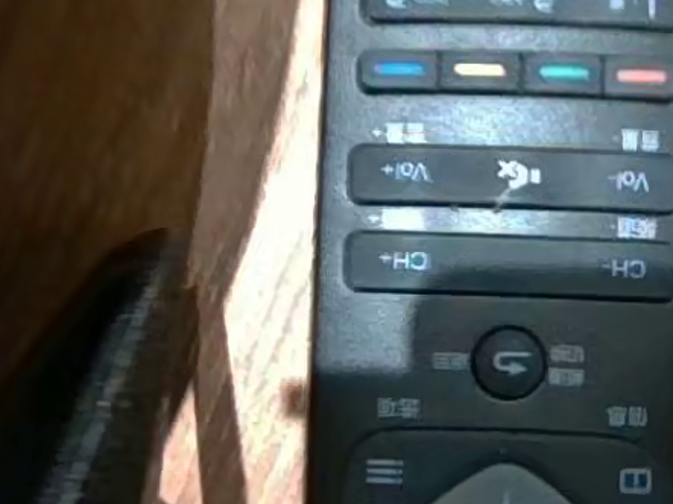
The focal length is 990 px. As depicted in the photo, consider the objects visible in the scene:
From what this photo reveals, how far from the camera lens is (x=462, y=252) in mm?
91

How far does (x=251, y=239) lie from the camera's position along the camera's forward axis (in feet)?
0.478

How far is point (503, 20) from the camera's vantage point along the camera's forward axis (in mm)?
99

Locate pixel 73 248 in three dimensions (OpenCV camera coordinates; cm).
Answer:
(-3.7, 0.0, 14.0)

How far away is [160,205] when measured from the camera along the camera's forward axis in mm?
146

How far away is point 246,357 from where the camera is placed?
14.3 cm

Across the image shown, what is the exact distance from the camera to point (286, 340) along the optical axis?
0.143 m

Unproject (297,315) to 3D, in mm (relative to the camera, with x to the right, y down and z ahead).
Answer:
(-6, 9, 143)

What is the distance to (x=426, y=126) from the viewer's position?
0.098m

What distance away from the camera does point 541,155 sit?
95 mm

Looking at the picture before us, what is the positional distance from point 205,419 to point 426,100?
6.5cm

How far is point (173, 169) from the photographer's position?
5.77 inches

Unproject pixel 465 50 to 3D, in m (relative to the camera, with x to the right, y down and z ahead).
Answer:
(0.013, -0.020, 0.099)
